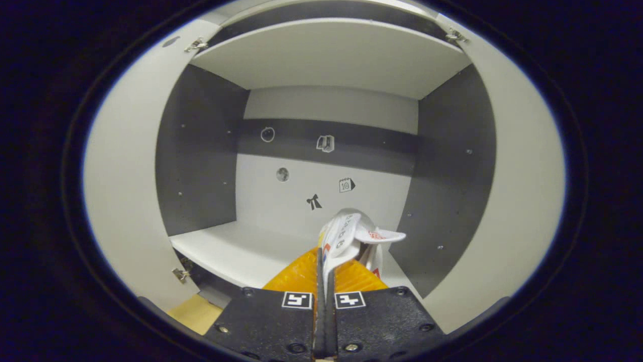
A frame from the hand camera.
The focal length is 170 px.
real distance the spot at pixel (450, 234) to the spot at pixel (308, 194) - 13.3 inches
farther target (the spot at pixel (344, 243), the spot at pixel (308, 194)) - the spot at pixel (308, 194)
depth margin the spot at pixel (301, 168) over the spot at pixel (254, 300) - 14.1 inches
